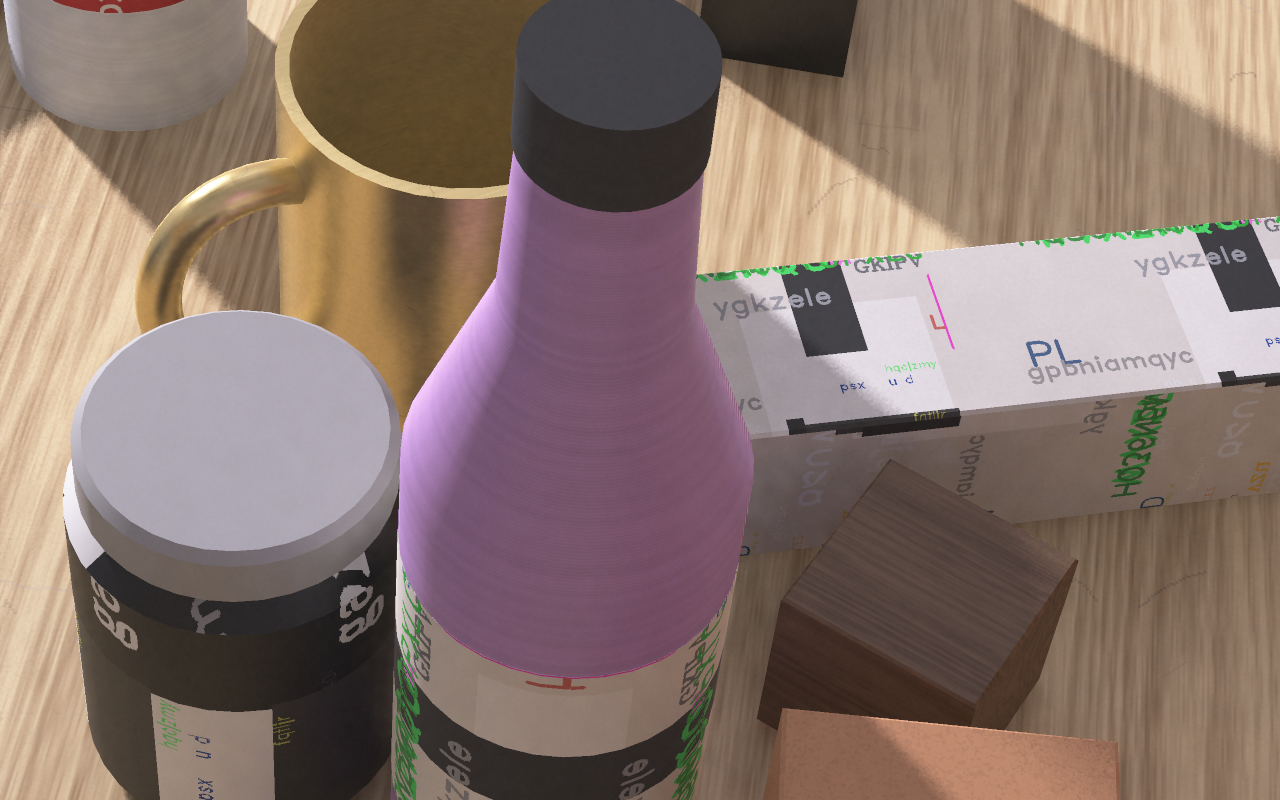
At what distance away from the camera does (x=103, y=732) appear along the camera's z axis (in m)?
0.587

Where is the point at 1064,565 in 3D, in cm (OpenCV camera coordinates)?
(8.8, 3.4, 60.2)

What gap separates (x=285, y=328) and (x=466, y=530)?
0.100 m

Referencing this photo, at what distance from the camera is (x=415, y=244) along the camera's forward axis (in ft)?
1.968

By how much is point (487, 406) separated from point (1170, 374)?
226mm

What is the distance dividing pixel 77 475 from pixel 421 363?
11.2 cm

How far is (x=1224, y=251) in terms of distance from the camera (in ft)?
2.180

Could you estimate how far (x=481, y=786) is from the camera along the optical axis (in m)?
0.523

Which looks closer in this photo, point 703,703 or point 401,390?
point 703,703

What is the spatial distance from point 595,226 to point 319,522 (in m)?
0.124

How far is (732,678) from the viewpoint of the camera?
632 mm

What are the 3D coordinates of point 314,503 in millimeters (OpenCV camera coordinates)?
(-60, 19, 532)

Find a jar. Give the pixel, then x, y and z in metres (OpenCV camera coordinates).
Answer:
[236,560], at (-0.073, 0.029, 0.524)

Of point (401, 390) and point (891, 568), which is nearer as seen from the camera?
point (891, 568)

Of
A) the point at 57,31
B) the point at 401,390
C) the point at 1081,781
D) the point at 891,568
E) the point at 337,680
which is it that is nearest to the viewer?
the point at 1081,781

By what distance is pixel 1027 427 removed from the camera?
25.05 inches

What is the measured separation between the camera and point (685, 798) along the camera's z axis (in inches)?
21.61

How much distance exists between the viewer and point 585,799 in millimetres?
522
